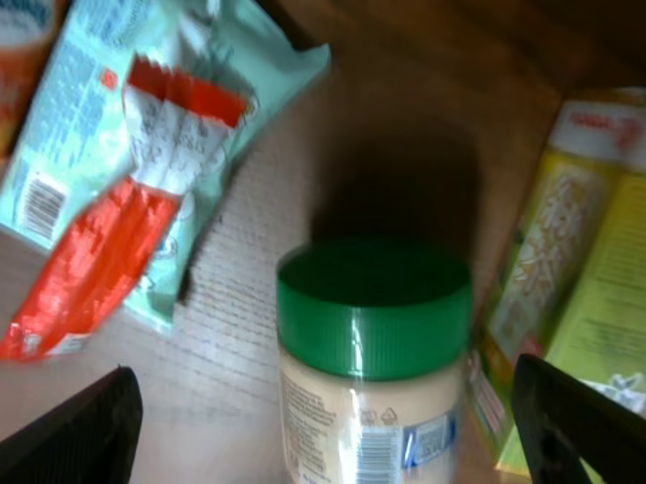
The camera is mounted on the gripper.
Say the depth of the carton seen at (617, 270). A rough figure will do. 5 inches or so.
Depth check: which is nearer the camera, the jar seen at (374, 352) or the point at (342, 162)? Pretty sure it's the jar seen at (374, 352).
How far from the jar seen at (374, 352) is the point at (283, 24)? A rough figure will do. I get 5 inches.
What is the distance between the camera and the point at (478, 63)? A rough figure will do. About 6 inches.
